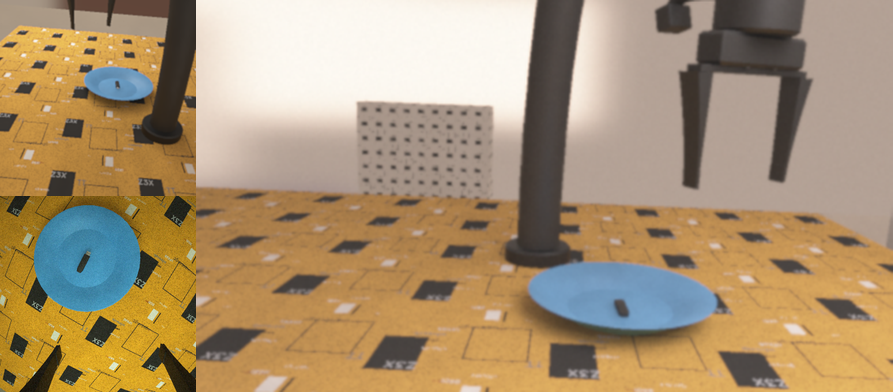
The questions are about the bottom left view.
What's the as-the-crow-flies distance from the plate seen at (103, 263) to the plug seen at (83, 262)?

3.6 centimetres

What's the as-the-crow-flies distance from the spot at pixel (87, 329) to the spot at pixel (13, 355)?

22.9 centimetres

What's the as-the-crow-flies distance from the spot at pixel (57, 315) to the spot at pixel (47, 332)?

5.1 centimetres

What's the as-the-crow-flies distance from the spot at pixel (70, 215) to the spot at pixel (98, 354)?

29.3 centimetres

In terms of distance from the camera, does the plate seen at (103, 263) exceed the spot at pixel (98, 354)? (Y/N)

N

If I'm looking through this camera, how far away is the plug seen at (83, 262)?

27.1 centimetres

